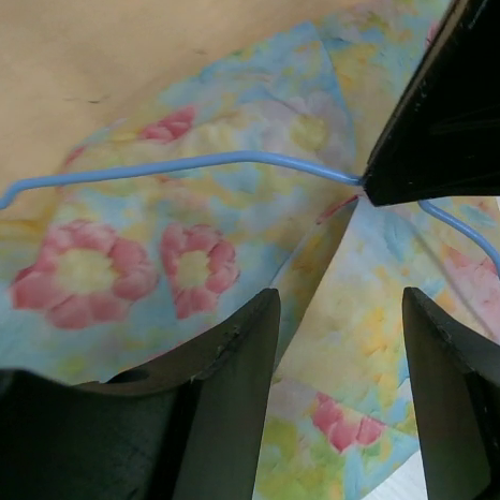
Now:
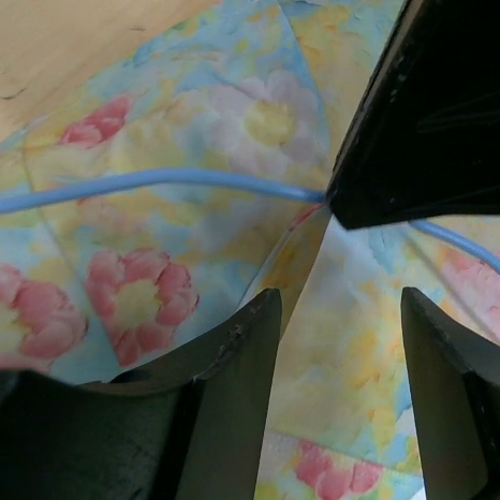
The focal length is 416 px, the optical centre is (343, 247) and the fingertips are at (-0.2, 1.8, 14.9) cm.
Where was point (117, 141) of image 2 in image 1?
[187, 139]
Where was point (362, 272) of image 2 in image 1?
[377, 259]
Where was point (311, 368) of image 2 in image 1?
[330, 333]
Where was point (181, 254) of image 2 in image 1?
[231, 234]
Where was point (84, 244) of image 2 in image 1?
[161, 215]
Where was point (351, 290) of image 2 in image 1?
[366, 273]
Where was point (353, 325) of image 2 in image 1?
[366, 303]
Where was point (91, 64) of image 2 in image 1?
[161, 80]
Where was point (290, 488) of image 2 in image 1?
[307, 432]
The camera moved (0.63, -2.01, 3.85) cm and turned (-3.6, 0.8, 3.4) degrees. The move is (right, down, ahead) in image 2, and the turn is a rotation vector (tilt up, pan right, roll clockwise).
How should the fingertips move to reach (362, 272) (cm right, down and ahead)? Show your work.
Match in image 1: (377, 259)
Lens distortion: small
With the camera's turn undone = (377, 259) rotated by (3.6, -0.8, -3.4) degrees = (371, 231)
Parallax in y = 231 − 272 = -41 px
Pixels from centre = 231 − 247 = -16 px
Depth = (focal length × move down − pixels from centre × move ahead) ÷ parallax = (416 × (-2.01) − (-16) × 3.85) ÷ (-41) = (-836.16 − (-61.6)) ÷ (-41) = -774.56 ÷ (-41) = 18.9 cm
Right of the camera = (x − centre x) × depth ÷ focal length = (362 − 343) × 18.9 ÷ 416 = 0.9 cm
Down from the camera = (y − centre y) × depth ÷ focal length = (272 − 247) × 18.9 ÷ 416 = 1.1 cm
From the fingertips = (right, down, depth) − fingertips = (0.9, 1.1, 18.9) − (-0.2, 1.8, 14.9) = (1.1, -0.7, 4.0) cm
Between the fingers? no
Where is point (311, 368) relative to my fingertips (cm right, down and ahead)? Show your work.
Match in image 1: (330, 333)
Lens distortion: small
With the camera's turn undone = (330, 333) rotated by (3.6, -0.8, -3.4) degrees = (329, 307)
Parallax in y = 307 − 368 = -61 px
Pixels from centre = 307 − 247 = 60 px
Depth = (focal length × move down − pixels from centre × move ahead) ÷ parallax = (416 × (-2.01) − 60 × 3.85) ÷ (-61) = (-836.16 − 231) ÷ (-61) = -1067.16 ÷ (-61) = 17.5 cm
Right of the camera = (x − centre x) × depth ÷ focal length = (311 − 343) × 17.5 ÷ 416 = -1.3 cm
Down from the camera = (y − centre y) × depth ÷ focal length = (368 − 247) × 17.5 ÷ 416 = 5.1 cm
From the fingertips = (right, down, depth) − fingertips = (-1.3, 5.1, 17.5) − (-0.2, 1.8, 14.9) = (-1.1, 3.3, 2.6) cm
Between the fingers? no
